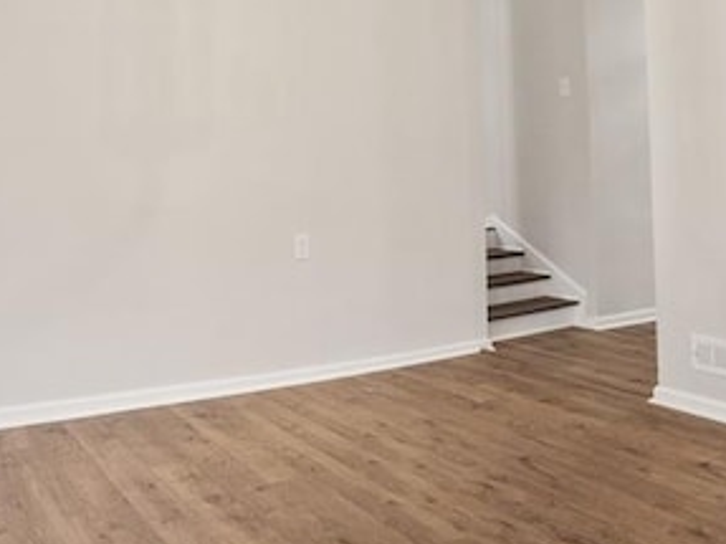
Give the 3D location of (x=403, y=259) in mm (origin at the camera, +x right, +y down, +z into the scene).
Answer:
(219, -90, 4686)

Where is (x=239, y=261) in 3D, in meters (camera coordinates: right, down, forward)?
(-0.66, -0.06, 4.09)

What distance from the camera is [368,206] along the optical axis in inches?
178

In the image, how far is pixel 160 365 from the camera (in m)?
3.90

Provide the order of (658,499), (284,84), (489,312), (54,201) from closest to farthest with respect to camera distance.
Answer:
(658,499), (54,201), (284,84), (489,312)

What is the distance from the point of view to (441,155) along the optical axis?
15.7ft

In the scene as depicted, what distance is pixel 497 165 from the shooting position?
20.4ft

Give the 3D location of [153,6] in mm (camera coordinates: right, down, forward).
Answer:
(-1042, -1316, 3677)

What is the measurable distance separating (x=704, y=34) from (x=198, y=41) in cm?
238

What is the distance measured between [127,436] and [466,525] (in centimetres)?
155

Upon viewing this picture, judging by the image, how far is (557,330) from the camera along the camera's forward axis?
572cm

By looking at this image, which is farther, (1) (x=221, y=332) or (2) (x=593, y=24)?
(2) (x=593, y=24)

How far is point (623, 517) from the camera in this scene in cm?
275

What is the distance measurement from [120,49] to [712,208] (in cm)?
283

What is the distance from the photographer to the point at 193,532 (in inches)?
101

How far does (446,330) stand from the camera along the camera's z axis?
4.92m

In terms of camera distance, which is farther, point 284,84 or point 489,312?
point 489,312

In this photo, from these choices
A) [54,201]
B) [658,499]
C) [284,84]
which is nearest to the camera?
[658,499]

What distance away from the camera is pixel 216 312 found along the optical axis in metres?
4.04

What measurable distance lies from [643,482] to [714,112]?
1.68m

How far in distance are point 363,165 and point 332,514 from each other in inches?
89.0

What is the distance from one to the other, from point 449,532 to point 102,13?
269cm
